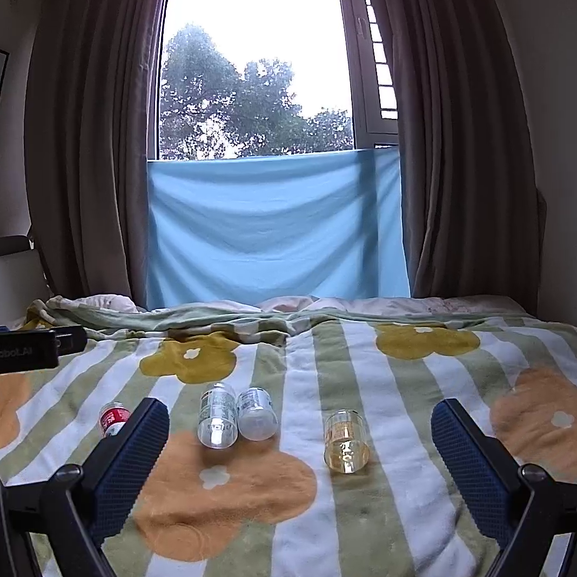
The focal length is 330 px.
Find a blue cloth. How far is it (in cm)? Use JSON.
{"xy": [276, 228], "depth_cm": 128.6}
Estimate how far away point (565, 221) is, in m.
0.853
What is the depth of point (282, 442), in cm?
47.6
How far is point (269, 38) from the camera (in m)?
1.085
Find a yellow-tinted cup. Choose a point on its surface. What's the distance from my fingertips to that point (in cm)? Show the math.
Where the fingertips would meet: pixel (298, 401), depth ≈ 12.9 cm
Yellow-tinted cup: pixel (346, 441), depth ≈ 41.3 cm
Forward = object depth − fingertip depth = 41.3 − 12.9 = 28.4 cm
Right of the fingertips ≈ 6.5 cm
Down from the fingertips ≈ 13.8 cm
Straight-line distance = √(forward² + right² + down²) = √(28.4² + 6.5² + 13.8²) = 32.2 cm
